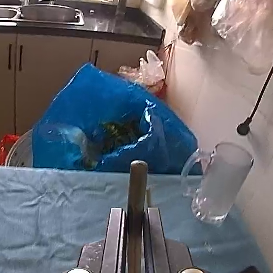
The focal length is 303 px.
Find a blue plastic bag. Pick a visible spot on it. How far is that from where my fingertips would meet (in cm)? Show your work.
Where the fingertips would meet: pixel (134, 217), depth ≈ 13.1 cm
Blue plastic bag: pixel (109, 130), depth ≈ 91.5 cm
Ahead = object depth − fingertip depth = 91.5 − 13.1 = 78.4 cm
Right of the fingertips ≈ -8.0 cm
Down from the fingertips ≈ -6.1 cm
Total distance = √(ahead² + right² + down²) = √(78.4² + (-8.0)² + (-6.1)²) = 79.0 cm
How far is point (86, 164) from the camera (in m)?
0.845
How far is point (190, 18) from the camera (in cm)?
99.6
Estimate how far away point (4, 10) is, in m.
1.452
